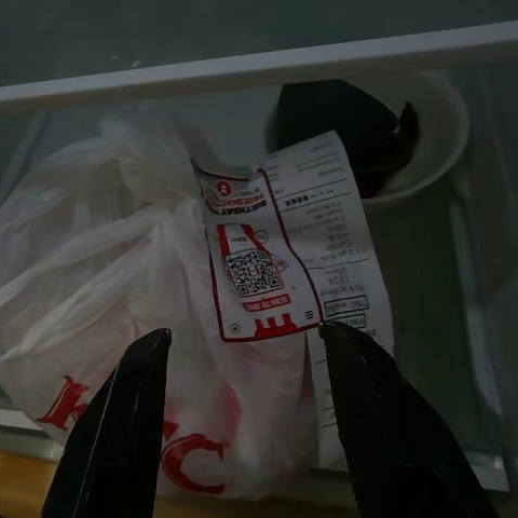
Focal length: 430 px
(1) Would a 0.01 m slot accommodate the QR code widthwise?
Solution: no
